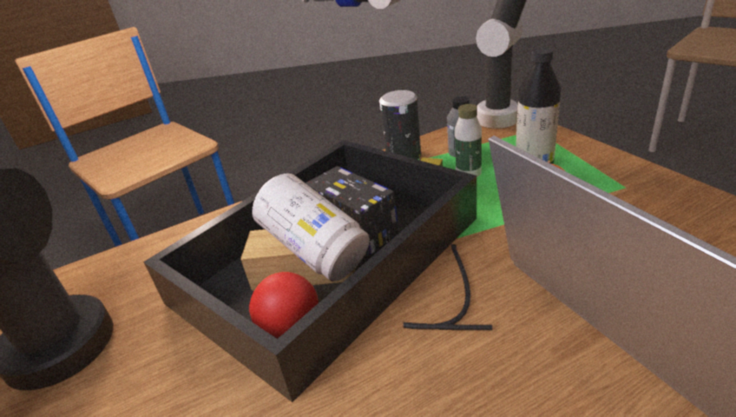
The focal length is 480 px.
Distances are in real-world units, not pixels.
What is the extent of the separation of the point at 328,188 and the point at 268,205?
138 mm

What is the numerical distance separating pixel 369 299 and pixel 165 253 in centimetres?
27.4

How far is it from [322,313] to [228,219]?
25.2cm

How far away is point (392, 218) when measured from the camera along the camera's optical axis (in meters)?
0.690

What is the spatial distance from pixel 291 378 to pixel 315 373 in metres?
0.037

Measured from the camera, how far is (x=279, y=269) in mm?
631

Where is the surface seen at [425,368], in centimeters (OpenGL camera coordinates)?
(6.2, -17.1, -51.8)

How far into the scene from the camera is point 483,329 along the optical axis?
547mm

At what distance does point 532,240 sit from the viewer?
551 millimetres

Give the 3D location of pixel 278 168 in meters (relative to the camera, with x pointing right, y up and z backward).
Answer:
(-0.480, 0.215, -2.584)

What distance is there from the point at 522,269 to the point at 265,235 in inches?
13.45

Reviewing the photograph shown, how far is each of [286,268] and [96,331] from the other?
0.778 ft

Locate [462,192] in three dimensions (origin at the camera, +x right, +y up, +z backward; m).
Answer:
(0.130, 0.022, -0.666)

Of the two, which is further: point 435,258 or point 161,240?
point 161,240

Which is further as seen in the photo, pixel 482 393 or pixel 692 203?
pixel 692 203

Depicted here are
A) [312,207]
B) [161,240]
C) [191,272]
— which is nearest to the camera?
[312,207]

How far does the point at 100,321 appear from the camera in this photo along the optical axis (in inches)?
23.45

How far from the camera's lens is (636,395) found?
0.462 metres

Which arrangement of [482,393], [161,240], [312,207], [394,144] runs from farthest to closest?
[394,144], [161,240], [312,207], [482,393]

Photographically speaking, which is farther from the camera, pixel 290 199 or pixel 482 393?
pixel 290 199

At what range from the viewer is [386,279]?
0.578 meters

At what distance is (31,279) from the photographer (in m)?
0.529

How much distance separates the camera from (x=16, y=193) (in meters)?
0.497
